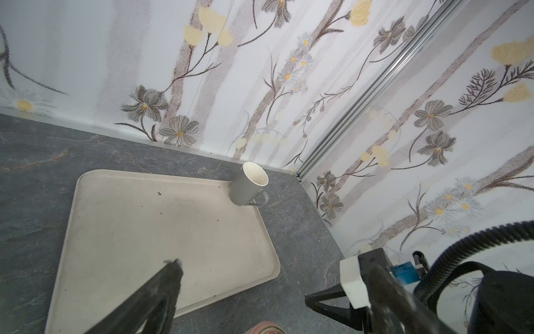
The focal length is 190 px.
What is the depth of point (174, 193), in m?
0.431
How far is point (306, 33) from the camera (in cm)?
52.4
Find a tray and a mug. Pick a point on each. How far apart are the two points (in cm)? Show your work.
Tray: at (143, 219), depth ≈ 35.4 cm
Mug: at (242, 184), depth ≈ 48.2 cm
Gap in the image plane ≈ 17.4 cm
Depth gap = 48.2 - 35.4 = 12.8 cm
Distance = √(gap in the image plane² + depth gap²) = √(17.4² + 12.8²) = 21.6 cm
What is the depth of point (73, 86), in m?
0.387
